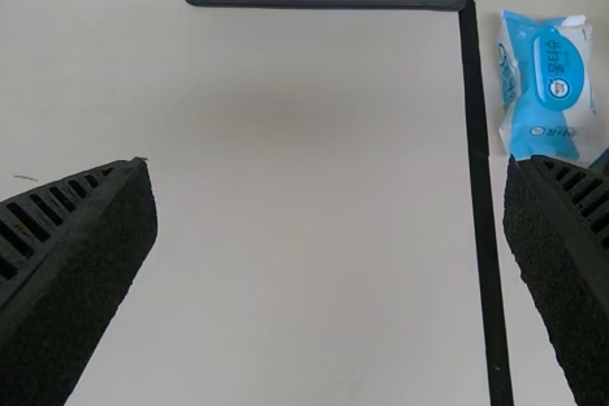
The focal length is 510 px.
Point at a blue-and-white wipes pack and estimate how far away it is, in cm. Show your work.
Location: (552, 120)
Edge pixels: (502, 89), (590, 87)
Size in pixels = sqrt((590 - 502)**2 + (89 - 87)**2) = 88 px
Real size ~ 7.9 cm
Depth = focal length * real size / size in pixels = 510 * 7.9 / 88 = 45.8 cm
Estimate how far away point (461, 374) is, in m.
0.40
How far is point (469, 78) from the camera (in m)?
0.51
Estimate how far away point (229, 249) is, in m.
0.43
